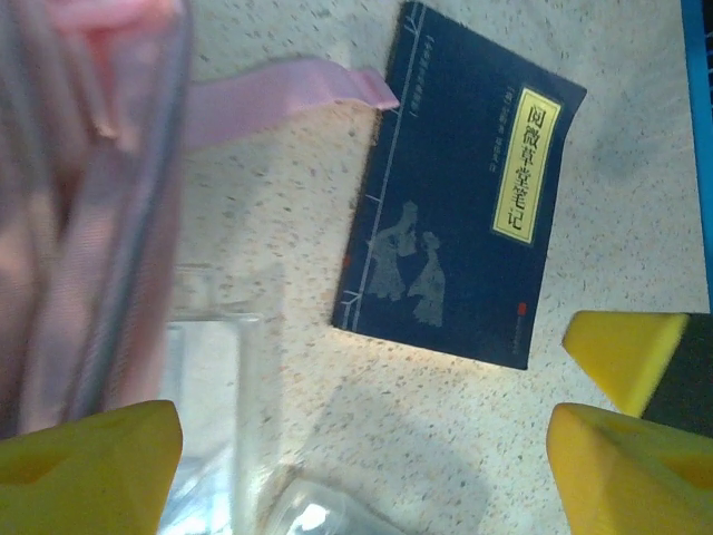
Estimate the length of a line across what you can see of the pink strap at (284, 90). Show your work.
Real size ≈ 2.5 cm
Edges: (278, 61), (290, 116)
Apparent size = sqrt((290 - 278)^2 + (116 - 61)^2) = 56 px
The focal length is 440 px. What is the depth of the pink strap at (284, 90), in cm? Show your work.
Depth = focal length * real size / apparent size = 440 * 2.5 / 56 = 19.6 cm
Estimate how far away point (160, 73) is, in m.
0.122
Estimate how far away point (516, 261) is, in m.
0.261
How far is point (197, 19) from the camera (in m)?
0.186
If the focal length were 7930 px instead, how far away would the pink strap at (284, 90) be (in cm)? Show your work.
Depth = focal length * real size / apparent size = 7930 * 2.5 / 56 = 354.0 cm
